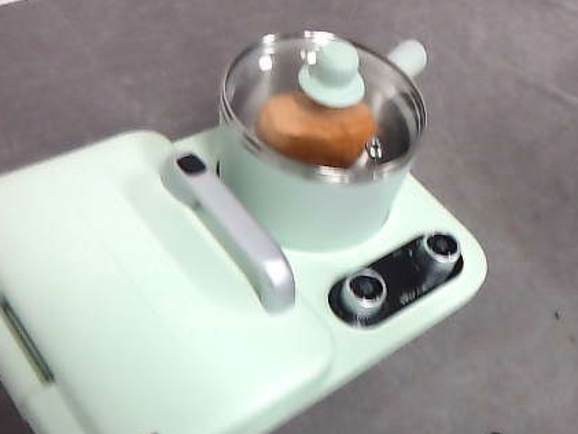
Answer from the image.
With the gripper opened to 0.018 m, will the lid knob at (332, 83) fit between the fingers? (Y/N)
N.
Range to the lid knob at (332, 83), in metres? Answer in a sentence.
I'd say 0.448 m.
